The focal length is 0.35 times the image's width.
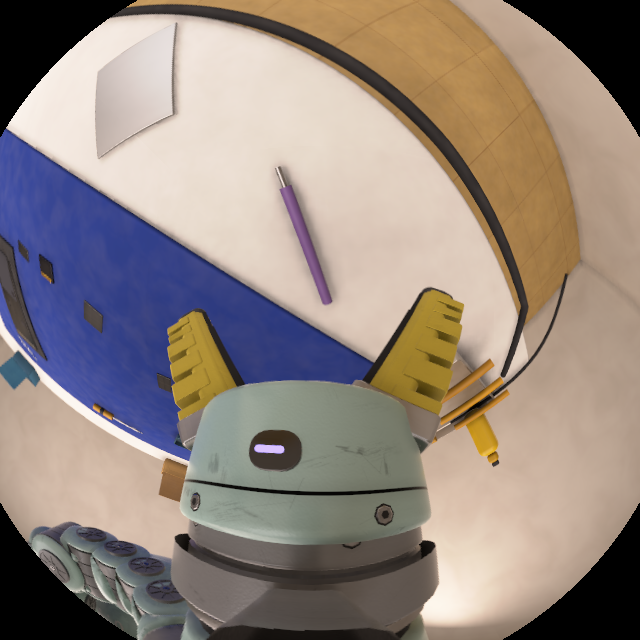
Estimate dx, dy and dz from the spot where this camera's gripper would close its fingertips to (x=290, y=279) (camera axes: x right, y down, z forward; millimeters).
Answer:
(-27, -43, 117)

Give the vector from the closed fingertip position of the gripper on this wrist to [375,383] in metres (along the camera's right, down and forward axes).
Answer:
(0.022, 0.020, -0.054)

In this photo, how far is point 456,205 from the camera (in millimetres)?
186

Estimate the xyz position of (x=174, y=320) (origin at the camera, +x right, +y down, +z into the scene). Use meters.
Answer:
(-0.191, 0.001, 0.248)

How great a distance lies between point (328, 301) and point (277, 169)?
0.14 m

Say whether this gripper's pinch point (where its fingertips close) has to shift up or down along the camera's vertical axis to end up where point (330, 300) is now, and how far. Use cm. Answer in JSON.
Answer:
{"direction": "up", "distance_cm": 2.1}

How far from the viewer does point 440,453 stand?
144.1cm

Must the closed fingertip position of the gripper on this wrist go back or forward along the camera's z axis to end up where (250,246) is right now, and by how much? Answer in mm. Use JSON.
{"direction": "forward", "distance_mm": 91}

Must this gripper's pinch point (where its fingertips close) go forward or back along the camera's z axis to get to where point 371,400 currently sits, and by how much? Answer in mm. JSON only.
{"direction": "back", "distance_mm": 73}

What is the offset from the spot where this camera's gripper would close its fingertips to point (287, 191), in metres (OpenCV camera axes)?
(-0.024, -0.111, 0.051)

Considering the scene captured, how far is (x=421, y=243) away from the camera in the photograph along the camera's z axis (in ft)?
0.70

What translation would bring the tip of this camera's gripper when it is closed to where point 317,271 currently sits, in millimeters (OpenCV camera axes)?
(2, -48, 100)

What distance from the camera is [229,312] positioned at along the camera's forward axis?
0.25 meters

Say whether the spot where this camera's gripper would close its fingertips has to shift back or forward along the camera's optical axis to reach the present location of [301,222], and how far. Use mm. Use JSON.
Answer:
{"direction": "forward", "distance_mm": 70}

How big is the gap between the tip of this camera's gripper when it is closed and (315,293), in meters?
0.13

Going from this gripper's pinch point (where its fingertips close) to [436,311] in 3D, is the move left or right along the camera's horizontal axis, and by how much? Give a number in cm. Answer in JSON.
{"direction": "right", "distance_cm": 5.5}

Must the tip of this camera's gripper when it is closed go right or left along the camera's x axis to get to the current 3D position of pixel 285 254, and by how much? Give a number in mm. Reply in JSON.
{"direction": "left", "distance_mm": 30}

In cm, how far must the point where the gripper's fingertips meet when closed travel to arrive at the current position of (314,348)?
17.2
